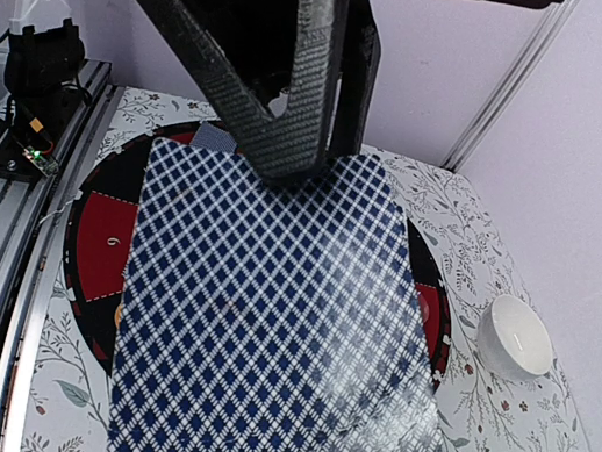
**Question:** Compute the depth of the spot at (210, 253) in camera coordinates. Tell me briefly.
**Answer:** The camera is separated from the spot at (210, 253) by 78 millimetres.

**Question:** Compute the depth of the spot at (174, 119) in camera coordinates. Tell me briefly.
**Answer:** The camera is separated from the spot at (174, 119) by 550 millimetres.

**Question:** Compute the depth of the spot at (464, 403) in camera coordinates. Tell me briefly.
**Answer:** The camera is separated from the spot at (464, 403) by 406 millimetres.

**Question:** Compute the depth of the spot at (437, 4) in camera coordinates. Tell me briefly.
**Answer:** The camera is separated from the spot at (437, 4) by 590 millimetres.

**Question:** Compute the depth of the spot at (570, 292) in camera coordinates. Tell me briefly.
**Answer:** The camera is separated from the spot at (570, 292) by 540 millimetres.

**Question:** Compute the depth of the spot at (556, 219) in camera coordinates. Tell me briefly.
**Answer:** The camera is separated from the spot at (556, 219) by 591 millimetres.

